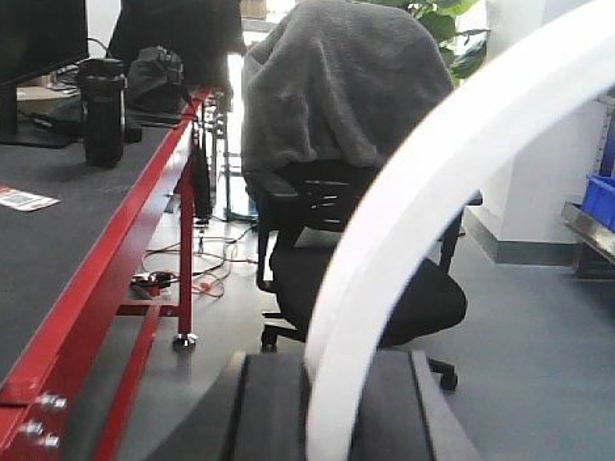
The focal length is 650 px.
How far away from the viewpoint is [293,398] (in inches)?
3.59

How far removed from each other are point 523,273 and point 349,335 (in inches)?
111.87

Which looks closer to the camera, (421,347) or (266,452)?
(266,452)

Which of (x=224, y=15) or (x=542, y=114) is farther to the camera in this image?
(x=224, y=15)

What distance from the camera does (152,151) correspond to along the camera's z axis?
1.426 meters

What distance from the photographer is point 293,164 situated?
1837 mm

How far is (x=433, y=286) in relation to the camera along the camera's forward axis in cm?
170.1

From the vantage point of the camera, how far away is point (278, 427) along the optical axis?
0.285 feet

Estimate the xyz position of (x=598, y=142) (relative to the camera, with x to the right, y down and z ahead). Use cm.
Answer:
(117.4, -35.8, 259.9)

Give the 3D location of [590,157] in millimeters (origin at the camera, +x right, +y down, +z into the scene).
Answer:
(1153, -297, 2625)

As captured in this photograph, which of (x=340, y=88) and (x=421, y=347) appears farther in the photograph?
(x=421, y=347)

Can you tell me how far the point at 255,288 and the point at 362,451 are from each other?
2.390 meters

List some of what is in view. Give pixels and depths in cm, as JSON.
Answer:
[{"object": "monitor", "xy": [32, 3], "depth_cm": 127.9}, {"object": "white curved PVC pipe", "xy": [436, 176], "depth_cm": 8.2}, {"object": "dark bottle", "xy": [101, 110], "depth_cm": 123.2}]

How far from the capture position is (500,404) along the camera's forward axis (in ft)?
6.279

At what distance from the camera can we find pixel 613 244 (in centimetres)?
227.1

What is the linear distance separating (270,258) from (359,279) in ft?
5.760

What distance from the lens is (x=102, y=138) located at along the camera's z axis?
125.5cm

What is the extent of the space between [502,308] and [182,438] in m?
2.509
